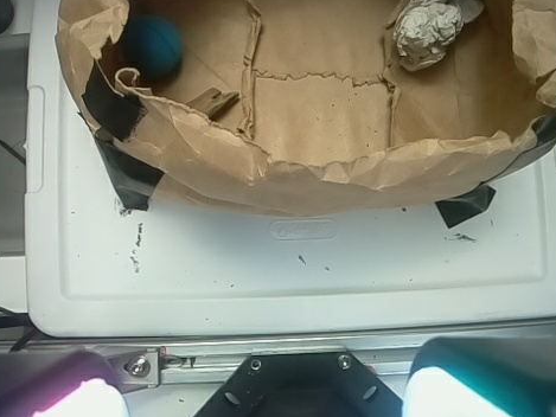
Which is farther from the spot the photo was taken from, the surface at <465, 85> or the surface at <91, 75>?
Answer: The surface at <465, 85>
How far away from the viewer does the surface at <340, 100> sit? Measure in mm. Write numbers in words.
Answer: Two hundred ninety-five millimetres
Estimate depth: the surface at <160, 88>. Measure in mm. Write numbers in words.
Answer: Two hundred eighty-three millimetres
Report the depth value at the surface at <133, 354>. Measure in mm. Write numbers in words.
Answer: Two hundred fifty-nine millimetres
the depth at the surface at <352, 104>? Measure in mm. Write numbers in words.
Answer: Two hundred ninety-five millimetres
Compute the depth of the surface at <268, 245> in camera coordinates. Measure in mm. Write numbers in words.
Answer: Two hundred seventy-five millimetres
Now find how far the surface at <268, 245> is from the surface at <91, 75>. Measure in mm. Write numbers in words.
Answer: One hundred fifty-seven millimetres
